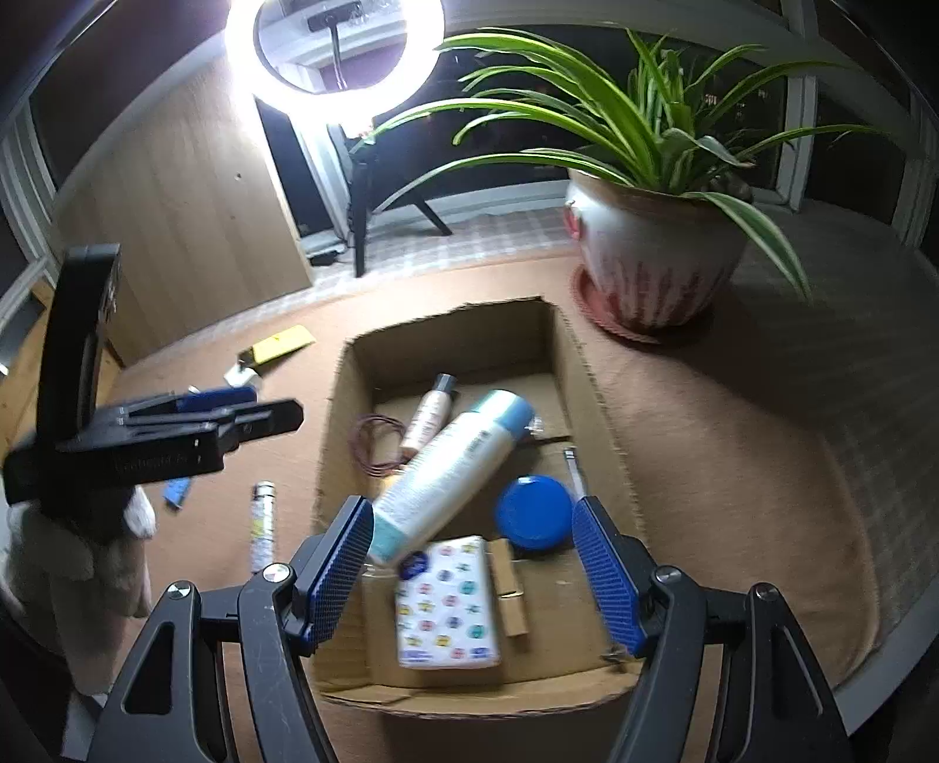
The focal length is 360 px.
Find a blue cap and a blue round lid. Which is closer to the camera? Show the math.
Blue cap: at (507, 413), depth ≈ 24.2 cm
Blue round lid: at (534, 510), depth ≈ 21.6 cm
Comparison: 21.6 < 24.2
Closer: blue round lid
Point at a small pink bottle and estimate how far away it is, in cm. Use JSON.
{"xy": [429, 417], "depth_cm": 26.8}
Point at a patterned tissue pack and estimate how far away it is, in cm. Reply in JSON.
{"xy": [449, 605], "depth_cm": 17.6}
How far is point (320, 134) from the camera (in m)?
0.384
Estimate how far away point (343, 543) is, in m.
0.089
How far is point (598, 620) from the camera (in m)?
0.181
